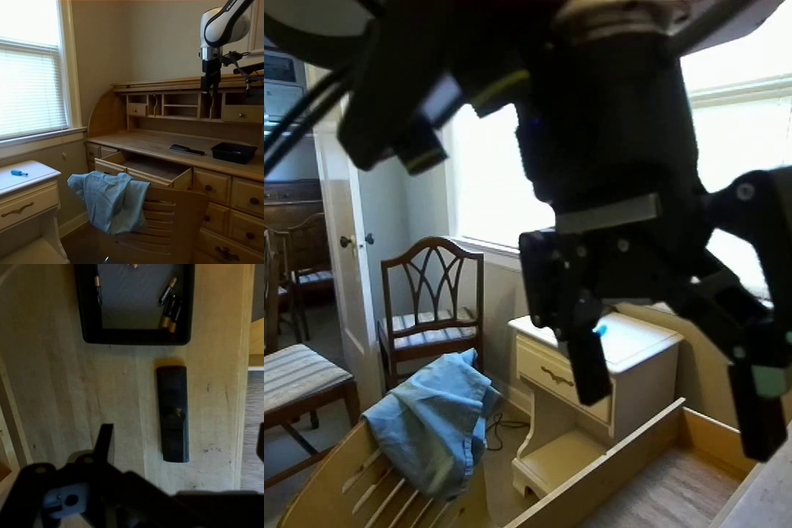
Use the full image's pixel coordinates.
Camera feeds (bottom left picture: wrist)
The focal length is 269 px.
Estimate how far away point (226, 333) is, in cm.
42.1
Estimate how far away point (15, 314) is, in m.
0.512
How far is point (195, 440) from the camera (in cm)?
51.0
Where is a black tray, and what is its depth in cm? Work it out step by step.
Location: (135, 337)
Endpoints: (78, 304), (193, 304)
Size in pixels = 193 - 78 = 115 px
Actual size ~ 17.5 cm
Depth = focal length * actual size / size in pixels = 269 * 17.5 / 115 = 40.9 cm
